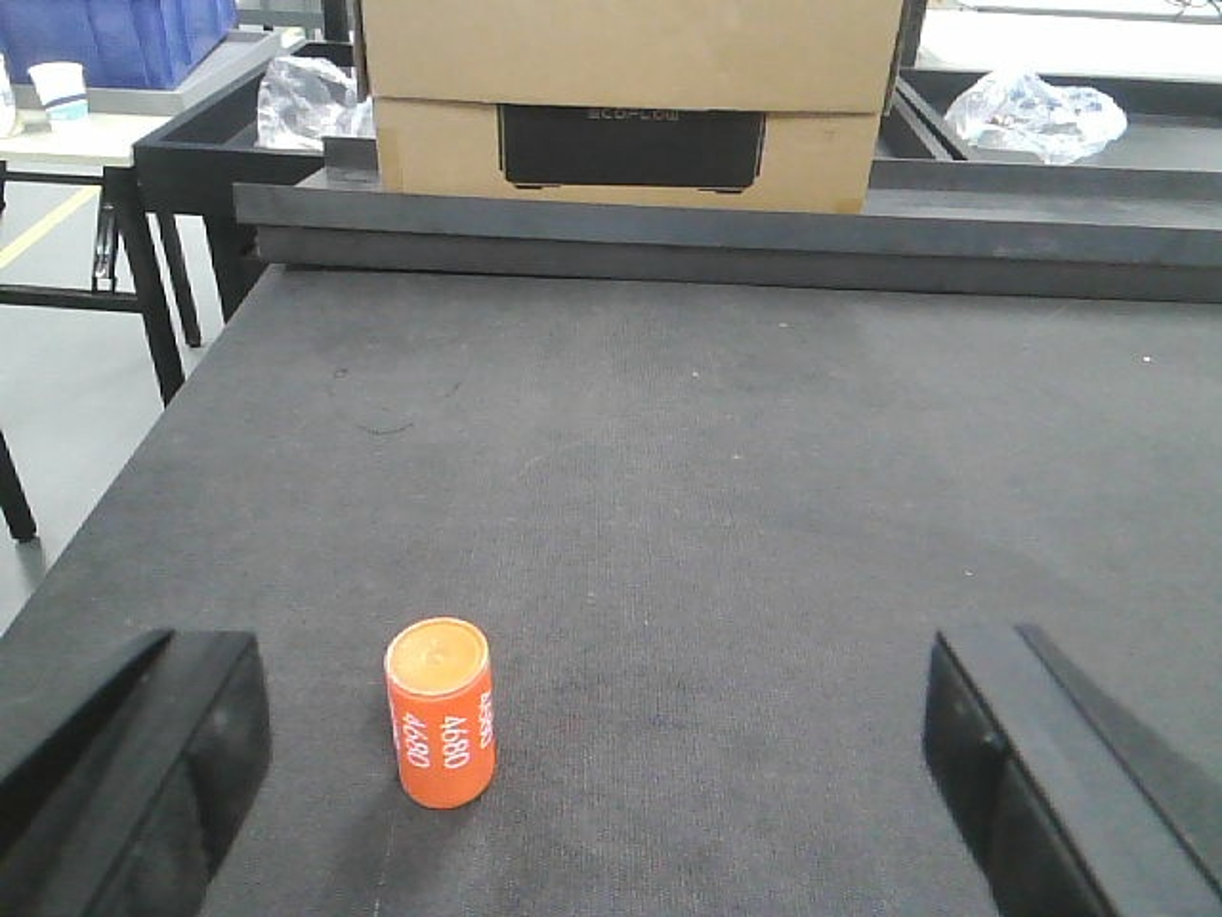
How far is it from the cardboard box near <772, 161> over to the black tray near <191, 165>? 785 mm.
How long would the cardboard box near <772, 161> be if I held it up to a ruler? 455 mm.
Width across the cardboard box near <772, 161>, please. 85 mm.
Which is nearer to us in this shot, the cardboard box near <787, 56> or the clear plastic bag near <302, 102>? The cardboard box.
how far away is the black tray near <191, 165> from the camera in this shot 1243 mm.
